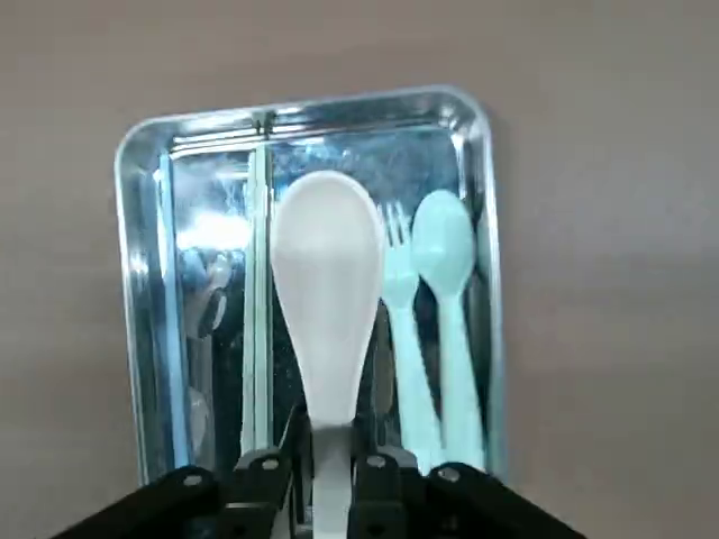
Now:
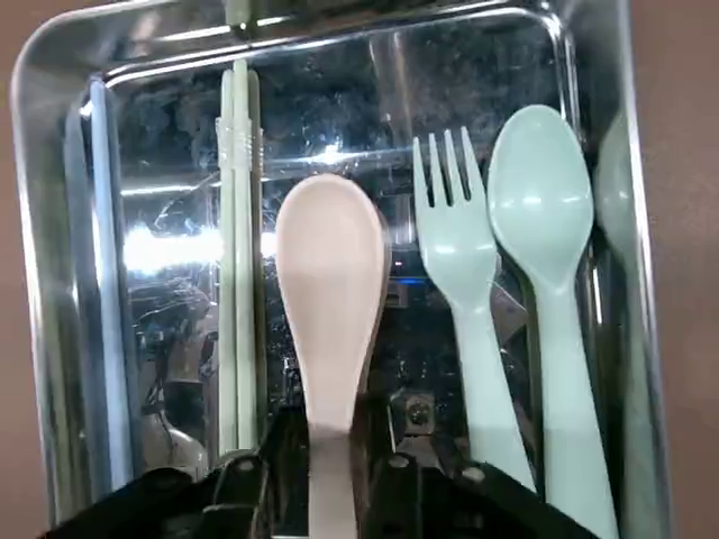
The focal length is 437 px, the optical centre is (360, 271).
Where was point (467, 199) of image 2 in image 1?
[401, 243]
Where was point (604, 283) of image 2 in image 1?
[481, 297]
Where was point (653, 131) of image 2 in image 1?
[513, 205]
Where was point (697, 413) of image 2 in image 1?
[534, 375]
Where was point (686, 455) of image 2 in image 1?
[527, 400]
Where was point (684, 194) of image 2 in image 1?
[530, 244]
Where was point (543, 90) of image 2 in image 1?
[449, 176]
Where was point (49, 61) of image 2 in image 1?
[138, 146]
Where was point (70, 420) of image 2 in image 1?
[146, 377]
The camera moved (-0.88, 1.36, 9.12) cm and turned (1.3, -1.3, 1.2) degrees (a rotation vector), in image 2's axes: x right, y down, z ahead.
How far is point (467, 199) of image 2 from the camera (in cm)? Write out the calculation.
Match in image 1: (401, 243)
Lens distortion: small
Without the rotation = (401, 243) rotated by (-1.3, 1.3, -1.2) degrees = (410, 252)
Shift in x = 410 - 467 = -57 px
Pixels from centre = 410 - 360 = 50 px
Depth = (focal length · move right - pixels from centre · move ahead) / shift = (437 · (-0.88) - 50 · 9.12) / (-57) = (-384.56 - 456) / (-57) = -840.56 / (-57) = 14.7 cm
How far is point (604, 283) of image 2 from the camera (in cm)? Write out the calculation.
Match in image 1: (481, 297)
Lens distortion: small
Without the rotation = (481, 297) rotated by (-1.3, 1.3, -1.2) degrees = (493, 305)
Shift in x = 493 - 604 = -111 px
Pixels from centre = 493 - 360 = 133 px
Depth = (focal length · move right - pixels from centre · move ahead) / shift = (437 · (-0.88) - 133 · 9.12) / (-111) = (-384.56 - 1212.96) / (-111) = -1597.52 / (-111) = 14.4 cm
